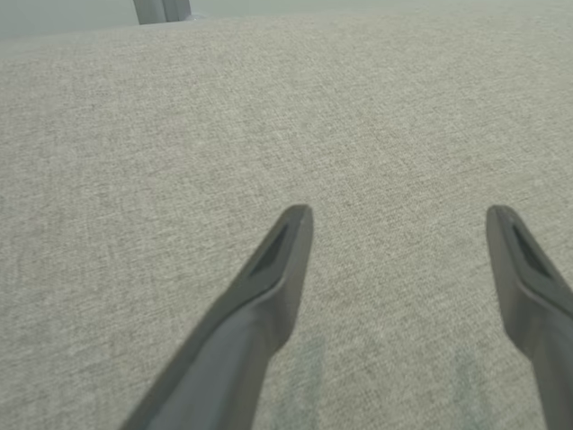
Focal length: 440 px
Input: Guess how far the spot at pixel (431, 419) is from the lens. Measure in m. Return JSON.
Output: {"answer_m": 0.120}
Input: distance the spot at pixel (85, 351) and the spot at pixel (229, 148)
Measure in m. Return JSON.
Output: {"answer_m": 0.098}
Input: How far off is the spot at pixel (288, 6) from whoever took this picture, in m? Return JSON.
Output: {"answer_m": 0.678}
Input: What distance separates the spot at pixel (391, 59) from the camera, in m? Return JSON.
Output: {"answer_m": 0.269}
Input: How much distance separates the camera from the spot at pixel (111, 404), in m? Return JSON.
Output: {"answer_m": 0.131}
